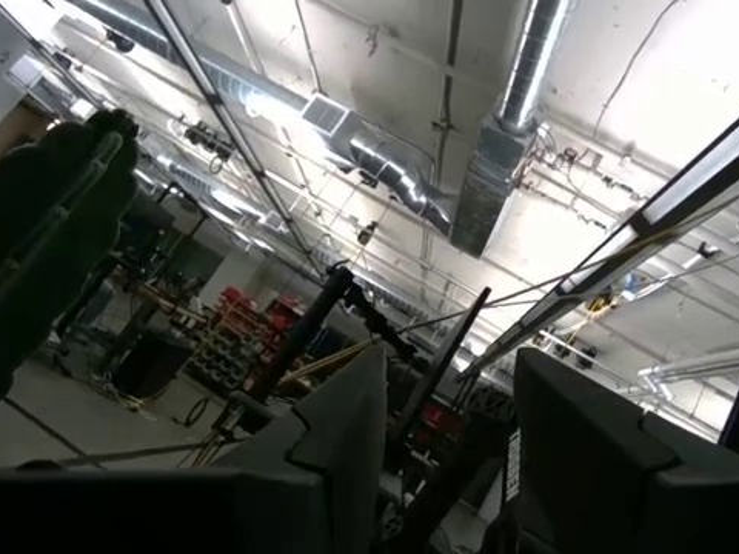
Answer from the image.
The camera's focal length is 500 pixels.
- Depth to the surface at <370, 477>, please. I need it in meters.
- 0.08 m
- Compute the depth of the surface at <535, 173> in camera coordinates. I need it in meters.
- 3.01 m
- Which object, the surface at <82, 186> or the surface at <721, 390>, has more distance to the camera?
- the surface at <721, 390>
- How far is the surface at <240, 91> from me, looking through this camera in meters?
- 3.61 m
